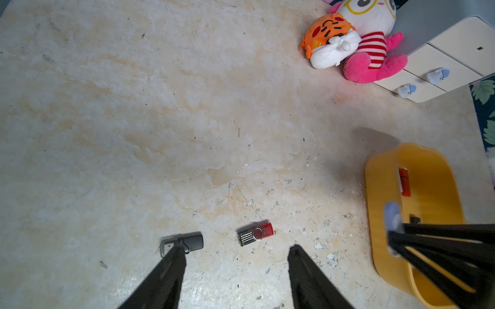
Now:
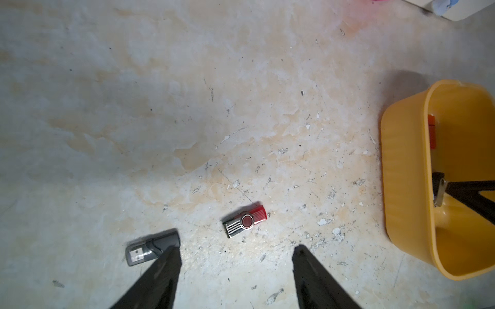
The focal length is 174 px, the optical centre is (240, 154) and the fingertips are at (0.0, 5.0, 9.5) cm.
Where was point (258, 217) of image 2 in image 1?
[266, 232]
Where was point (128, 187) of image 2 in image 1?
[170, 193]
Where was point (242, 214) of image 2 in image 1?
[254, 227]
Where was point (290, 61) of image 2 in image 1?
[295, 116]
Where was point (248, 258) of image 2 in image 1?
[255, 269]
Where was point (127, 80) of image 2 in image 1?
[181, 115]
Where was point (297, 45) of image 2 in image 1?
[301, 106]
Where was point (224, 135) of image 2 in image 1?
[245, 163]
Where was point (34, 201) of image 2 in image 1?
[102, 193]
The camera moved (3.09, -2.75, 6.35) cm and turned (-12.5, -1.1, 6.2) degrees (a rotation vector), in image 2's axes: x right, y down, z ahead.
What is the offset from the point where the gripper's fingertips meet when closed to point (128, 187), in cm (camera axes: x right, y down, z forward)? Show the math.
Match in image 1: (170, 193)
Lens distortion: small
Without the rotation = (170, 193) rotated by (12.5, 1.1, -6.2) degrees = (178, 161)
Shift in x = 178 - 128 = 50 px
Pixels from centre = 178 - 240 = -62 px
Depth = (focal length * move right - pixels from centre * move ahead) / shift = (174 * 3.09 - (-62) * 6.35) / 50 = (537.66 - (-393.7)) / 50 = 931.36 / 50 = 18.6 cm
Right of the camera ~ -12.0 cm
Down from the camera ~ 3.3 cm
Offset = (right, down, depth) - fingertips = (-12.0, 3.3, 18.6) - (0.0, 5.0, 9.5) = (-12.0, -1.7, 9.1) cm
Is that point where the fingertips would close? no
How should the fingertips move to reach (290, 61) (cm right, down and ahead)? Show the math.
Match in image 1: (295, 116)
Lens distortion: small
Without the rotation = (295, 116) rotated by (12.5, 1.1, -6.2) degrees = (296, 67)
Shift in x = 296 - 290 = 6 px, too small to triangulate
Depth by eye ~ 24.9 cm
Right of the camera ~ 7.1 cm
Down from the camera ~ -12.5 cm
Offset = (right, down, depth) - fingertips = (7.1, -12.5, 24.9) - (0.0, 5.0, 9.5) = (7.1, -17.5, 15.4) cm
Is that point where the fingertips would close? no
